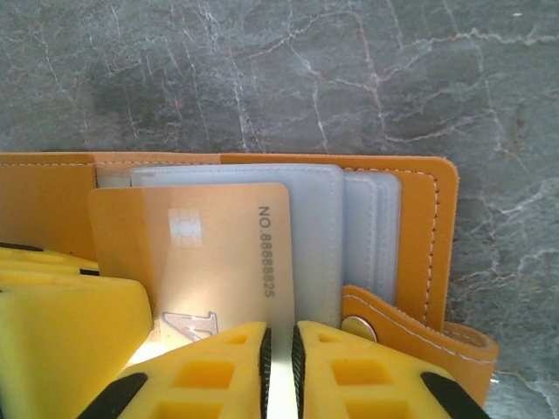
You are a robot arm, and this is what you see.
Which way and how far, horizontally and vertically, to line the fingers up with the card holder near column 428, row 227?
3.2 cm to the right; 3.5 cm up.

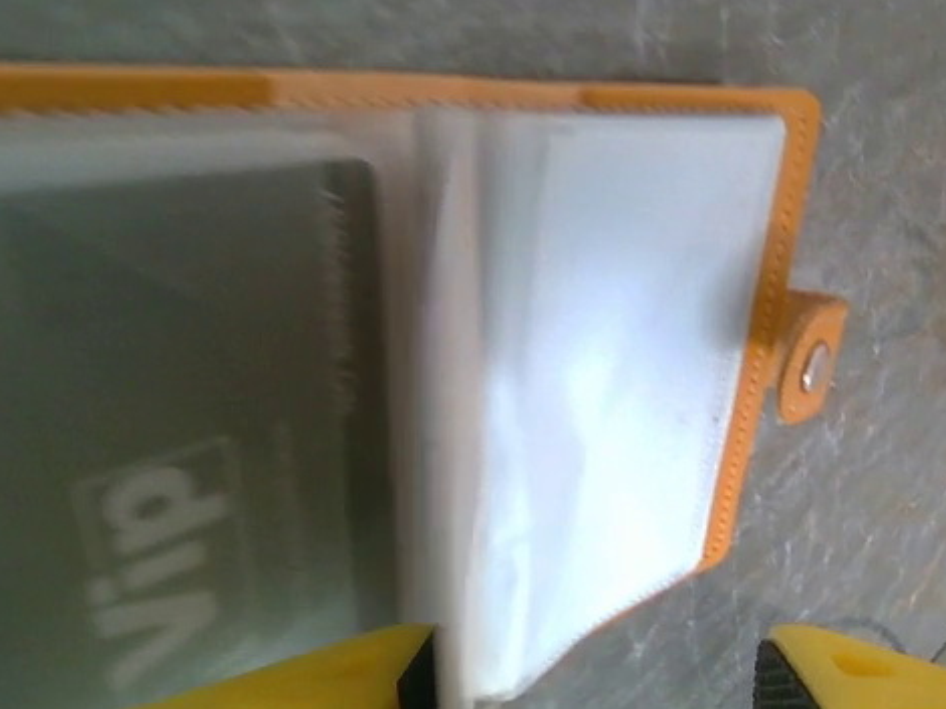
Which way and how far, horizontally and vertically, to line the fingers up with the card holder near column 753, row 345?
2.9 cm to the right; 0.9 cm up.

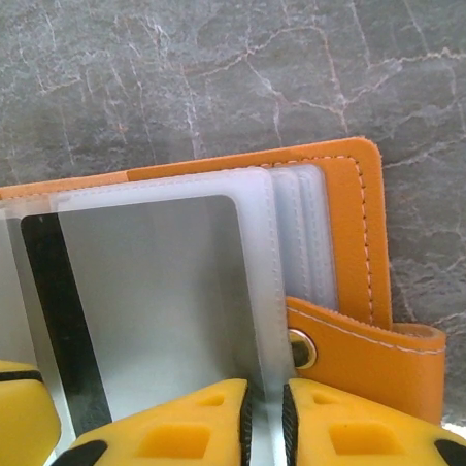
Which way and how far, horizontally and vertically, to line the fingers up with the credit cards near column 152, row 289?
2.7 cm to the left; 2.3 cm up.

